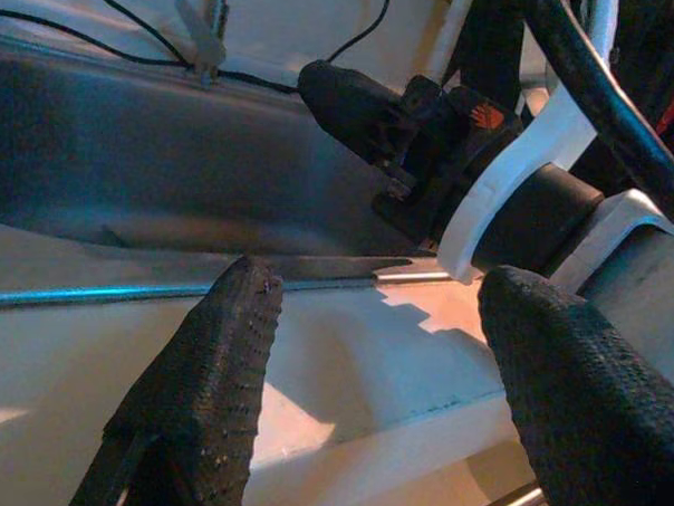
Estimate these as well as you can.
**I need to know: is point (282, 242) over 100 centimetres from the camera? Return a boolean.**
false

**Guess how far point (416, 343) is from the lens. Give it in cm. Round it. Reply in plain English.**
Around 15 centimetres.

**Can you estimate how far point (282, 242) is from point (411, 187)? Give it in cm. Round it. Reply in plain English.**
Approximately 43 centimetres.

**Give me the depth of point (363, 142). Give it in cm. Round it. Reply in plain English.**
It's 17 centimetres away.

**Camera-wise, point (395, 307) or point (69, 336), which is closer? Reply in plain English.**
Point (69, 336) is in front.

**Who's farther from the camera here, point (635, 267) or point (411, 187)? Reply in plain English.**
Point (411, 187) sits farther back.

